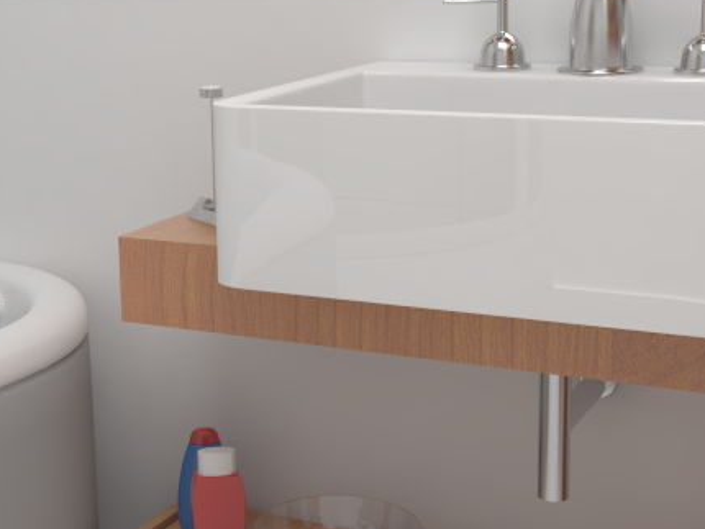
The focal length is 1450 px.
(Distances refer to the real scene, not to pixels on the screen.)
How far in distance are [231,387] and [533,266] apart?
946 millimetres

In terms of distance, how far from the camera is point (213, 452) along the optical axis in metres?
2.14

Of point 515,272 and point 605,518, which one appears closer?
point 515,272

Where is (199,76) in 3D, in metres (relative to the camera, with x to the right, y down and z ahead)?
(-0.25, -0.30, 2.31)

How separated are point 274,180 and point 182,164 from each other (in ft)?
2.33

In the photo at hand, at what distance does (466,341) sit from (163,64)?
2.59 ft

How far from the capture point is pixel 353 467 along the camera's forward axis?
7.71ft

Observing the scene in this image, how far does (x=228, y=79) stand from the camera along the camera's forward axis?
2.29 meters

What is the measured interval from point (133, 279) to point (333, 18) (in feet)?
1.69

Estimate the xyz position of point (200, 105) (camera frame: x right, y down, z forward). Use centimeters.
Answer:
(-24, -26, 232)

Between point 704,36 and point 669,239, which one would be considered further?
point 704,36

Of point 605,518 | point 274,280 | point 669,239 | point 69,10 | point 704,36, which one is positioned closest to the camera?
point 669,239

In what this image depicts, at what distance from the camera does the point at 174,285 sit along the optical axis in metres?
1.98

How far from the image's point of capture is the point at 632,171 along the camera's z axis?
4.94 ft

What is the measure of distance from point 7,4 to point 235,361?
0.72 m

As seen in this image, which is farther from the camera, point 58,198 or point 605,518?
point 58,198

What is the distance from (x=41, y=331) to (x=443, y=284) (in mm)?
732

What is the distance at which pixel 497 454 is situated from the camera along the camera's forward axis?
7.36 ft

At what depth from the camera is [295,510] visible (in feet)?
7.41

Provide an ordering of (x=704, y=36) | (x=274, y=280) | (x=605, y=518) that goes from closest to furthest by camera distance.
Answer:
(x=274, y=280) → (x=704, y=36) → (x=605, y=518)

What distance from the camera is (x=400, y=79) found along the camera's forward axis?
2024mm

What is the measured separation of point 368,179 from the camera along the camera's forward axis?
163cm

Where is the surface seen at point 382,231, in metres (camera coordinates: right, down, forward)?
(0.03, -0.04, 1.63)
